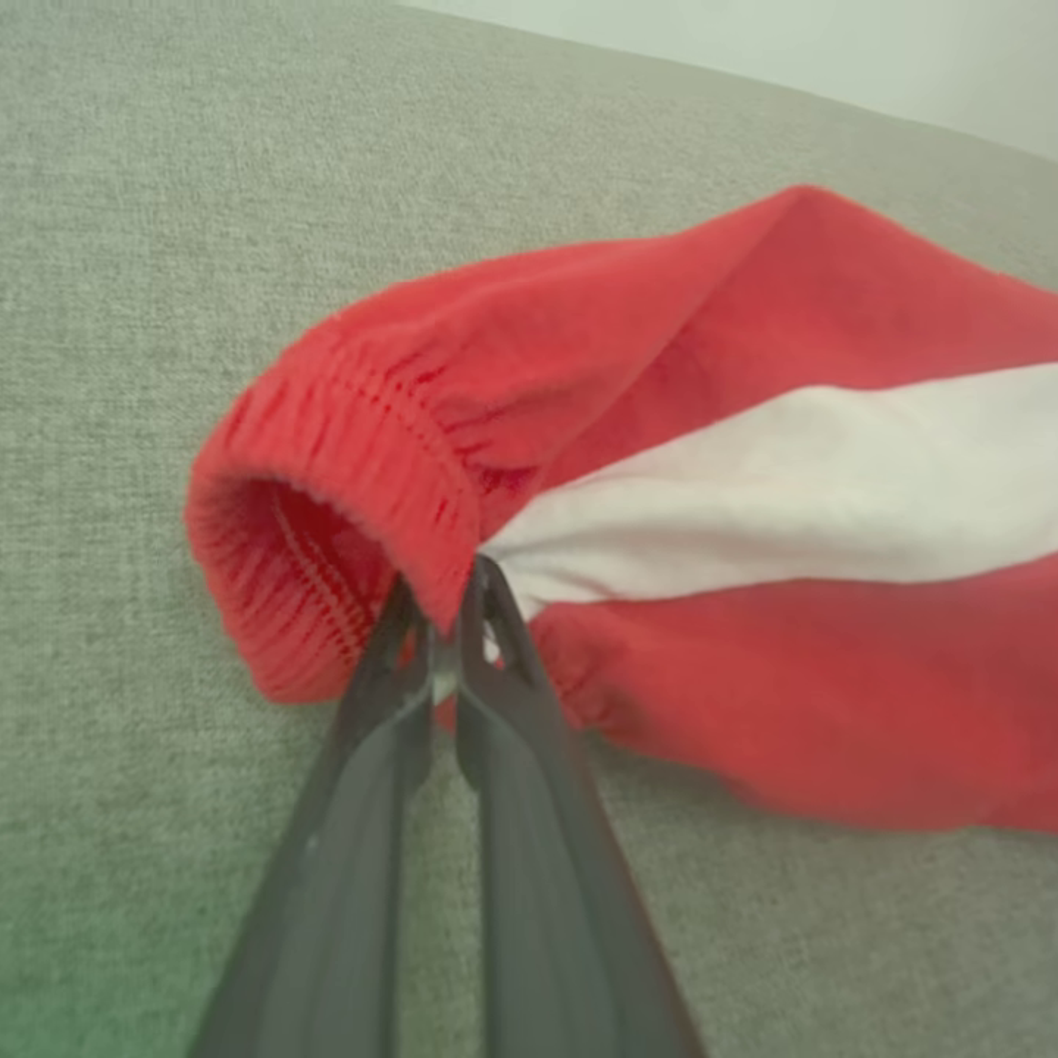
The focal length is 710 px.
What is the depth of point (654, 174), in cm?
23.3
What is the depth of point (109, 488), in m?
0.119
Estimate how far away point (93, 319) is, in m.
0.136
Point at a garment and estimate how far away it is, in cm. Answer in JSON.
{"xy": [927, 538], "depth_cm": 10.1}
